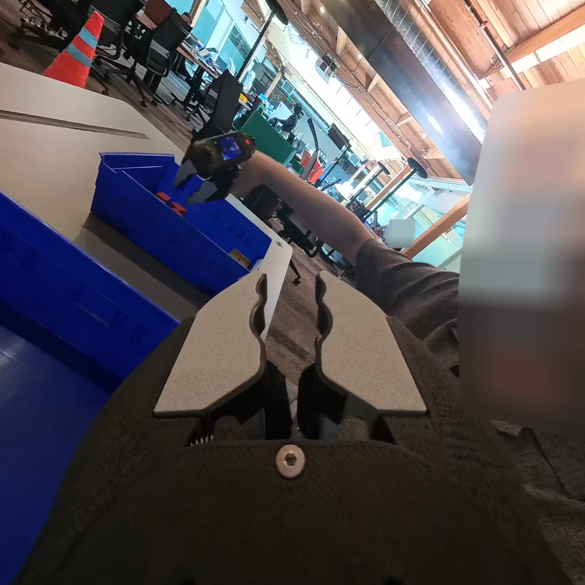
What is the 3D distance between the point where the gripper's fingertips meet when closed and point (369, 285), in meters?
0.418

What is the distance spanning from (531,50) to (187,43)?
201.41 inches

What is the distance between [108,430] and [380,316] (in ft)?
0.289

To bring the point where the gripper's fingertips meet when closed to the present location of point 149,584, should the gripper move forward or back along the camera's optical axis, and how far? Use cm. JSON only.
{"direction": "back", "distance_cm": 10.7}

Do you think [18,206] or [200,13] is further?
[200,13]

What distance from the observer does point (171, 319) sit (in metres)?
0.245

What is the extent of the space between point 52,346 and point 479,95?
4.664m

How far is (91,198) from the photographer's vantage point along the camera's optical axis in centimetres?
42.5

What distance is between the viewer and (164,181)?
0.548m

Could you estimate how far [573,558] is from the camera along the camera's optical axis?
7.28 inches

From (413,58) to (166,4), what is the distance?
3.147 meters

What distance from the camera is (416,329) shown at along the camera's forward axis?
384 millimetres

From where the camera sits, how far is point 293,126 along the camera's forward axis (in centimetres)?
310.2

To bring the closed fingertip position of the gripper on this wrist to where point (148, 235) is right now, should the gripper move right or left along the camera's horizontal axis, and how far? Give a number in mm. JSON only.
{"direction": "left", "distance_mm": 240}

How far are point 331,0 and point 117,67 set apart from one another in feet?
9.568

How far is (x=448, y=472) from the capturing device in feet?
0.168

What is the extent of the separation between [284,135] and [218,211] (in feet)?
10.734

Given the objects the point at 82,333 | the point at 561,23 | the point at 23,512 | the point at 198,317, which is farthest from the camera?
the point at 561,23

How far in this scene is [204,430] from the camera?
64 millimetres

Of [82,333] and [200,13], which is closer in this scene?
[82,333]

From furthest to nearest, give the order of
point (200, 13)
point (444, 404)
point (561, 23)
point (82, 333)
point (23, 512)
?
point (200, 13), point (561, 23), point (82, 333), point (23, 512), point (444, 404)

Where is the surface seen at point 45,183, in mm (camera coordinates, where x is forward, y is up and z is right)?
(379, 168, -382)

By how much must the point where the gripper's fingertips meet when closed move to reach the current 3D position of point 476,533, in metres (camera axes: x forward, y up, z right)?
(-0.103, -0.049, 0.031)

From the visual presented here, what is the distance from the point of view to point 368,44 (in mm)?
3379

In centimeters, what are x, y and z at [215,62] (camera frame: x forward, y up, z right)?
(488.4, 456.9, -153.7)

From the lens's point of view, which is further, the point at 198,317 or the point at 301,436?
the point at 301,436

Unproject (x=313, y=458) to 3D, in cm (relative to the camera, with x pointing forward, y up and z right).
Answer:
(5.0, -3.4, 0.4)
